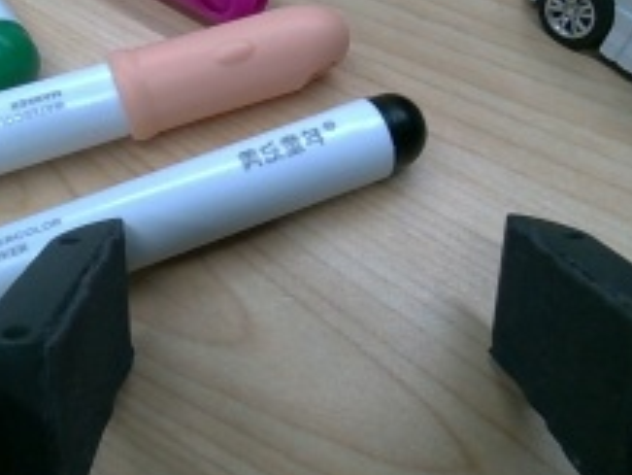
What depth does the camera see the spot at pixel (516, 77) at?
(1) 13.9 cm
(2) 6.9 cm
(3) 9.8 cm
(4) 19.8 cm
(1) 13.9 cm
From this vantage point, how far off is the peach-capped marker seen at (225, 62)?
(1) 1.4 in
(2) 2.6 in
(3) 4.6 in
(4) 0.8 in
(3) 4.6 in
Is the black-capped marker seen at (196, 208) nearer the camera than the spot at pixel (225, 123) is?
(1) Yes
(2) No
(1) Yes
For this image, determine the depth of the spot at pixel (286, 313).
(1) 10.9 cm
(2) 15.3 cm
(1) 10.9 cm
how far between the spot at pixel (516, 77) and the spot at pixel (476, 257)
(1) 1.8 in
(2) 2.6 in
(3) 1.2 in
(1) 1.8 in
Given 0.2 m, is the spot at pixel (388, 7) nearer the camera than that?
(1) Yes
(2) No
(1) Yes
